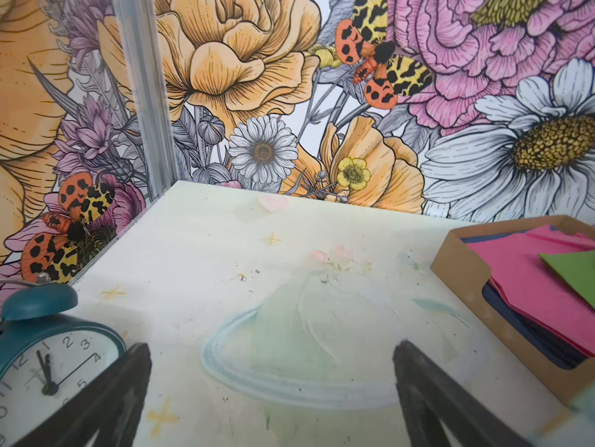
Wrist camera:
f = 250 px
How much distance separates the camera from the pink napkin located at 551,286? 28 cm
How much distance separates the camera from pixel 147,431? 17 cm
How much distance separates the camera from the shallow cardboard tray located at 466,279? 30 cm
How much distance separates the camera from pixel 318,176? 45 cm
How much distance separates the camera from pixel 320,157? 43 cm
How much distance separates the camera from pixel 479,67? 36 cm
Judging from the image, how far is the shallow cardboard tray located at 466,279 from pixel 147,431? 33 cm
